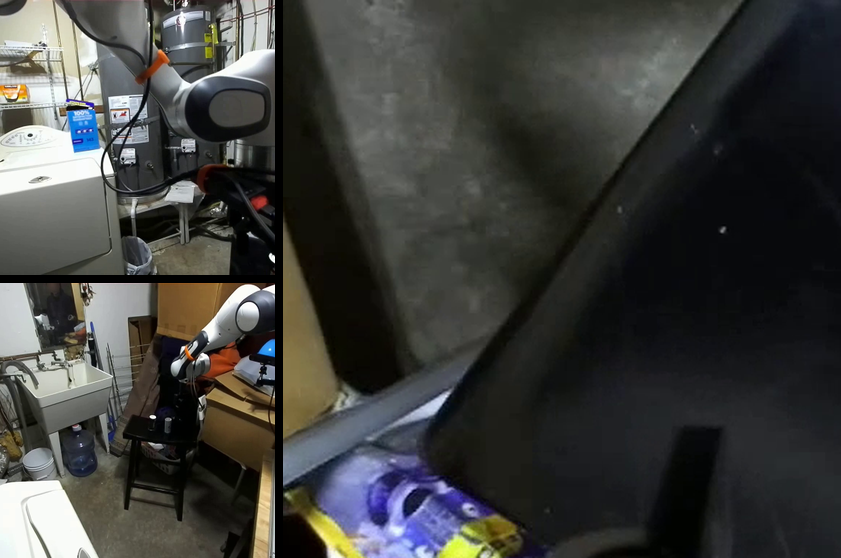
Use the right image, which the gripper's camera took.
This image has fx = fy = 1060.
Prompt: Depth to pixel (440,210), please.
Response: Measured from the camera, pixel (440,210) is 111.9 cm away.

Prompt: Nearer to camera: pixel (746,409), or the purple-and-yellow wrapper at (427,521)?
Response: Between pixel (746,409) and the purple-and-yellow wrapper at (427,521), the one closer to the camera is pixel (746,409).

Prompt: Range to pixel (784,257)?
Response: Along the camera's viewing axis, pixel (784,257) is 34.1 cm out.

Prompt: Give the range difference of pixel (562,43) relative to pixel (620,483).
Response: The depth gap between pixel (620,483) and the farther pixel (562,43) is 66.0 cm.

